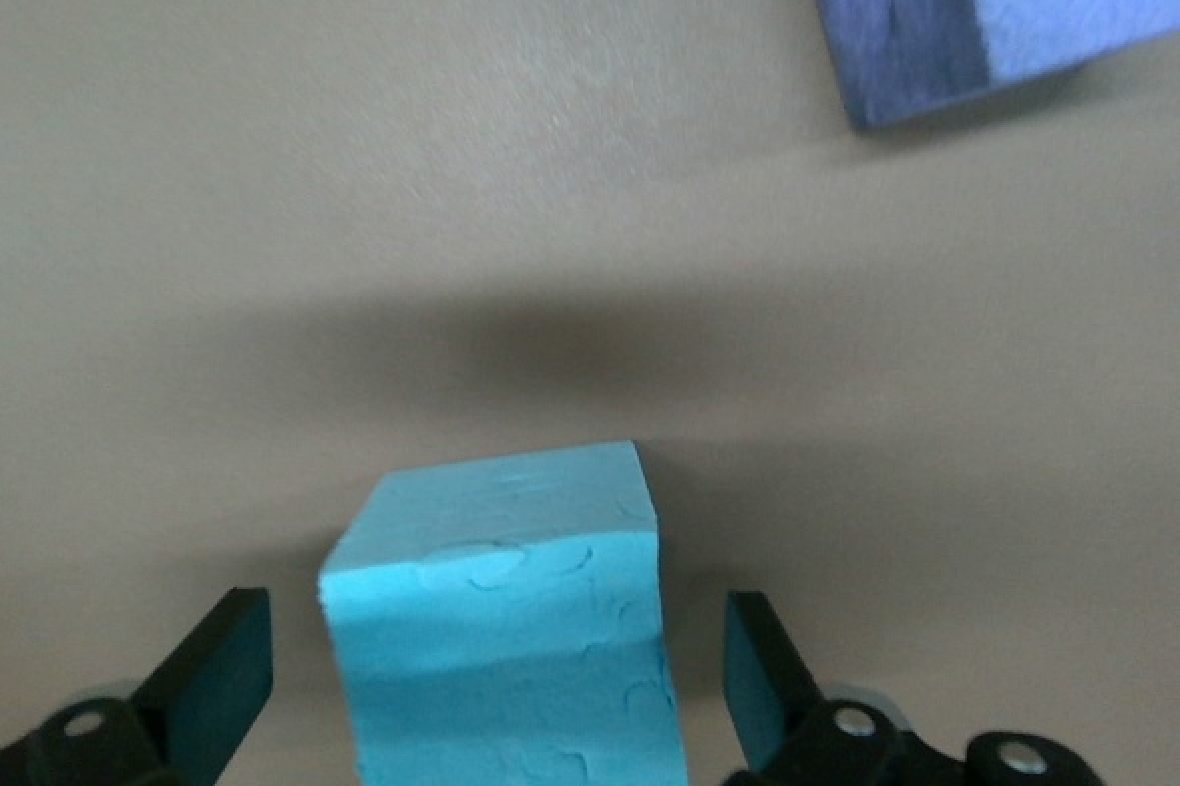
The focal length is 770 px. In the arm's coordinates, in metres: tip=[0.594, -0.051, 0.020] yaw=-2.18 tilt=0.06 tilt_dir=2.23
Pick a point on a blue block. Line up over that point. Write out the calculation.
Blue block: pixel (498, 629)
Where the gripper would land: (501, 608)
Gap right in the image ≈ 0.002 m
Gap up in the image ≈ 0.011 m (as if seen from straight overhead; perspective puts the point's pixel below the landing spot)
Image right, in the arm's axes = (cos(yaw), sin(yaw)) = (cos(-2.18), sin(-2.18)) = (-0.572, -0.820)
Image up, in the arm's axes = (-sin(yaw), cos(yaw)) = (0.820, -0.572)
Move = gap right × image right + gap up × image up = 0.002 × (-0.572, -0.820) + 0.011 × (0.820, -0.572) = (0.008, -0.008) m
Target = tip + move = (0.594, -0.051) + (0.008, -0.008) = (0.602, -0.059) m
Distance to move = √(0.008² + (-0.008)²) = 0.011 m
Lined up before the move (within 0.02 m)? 0.011 < 0.02, so yes
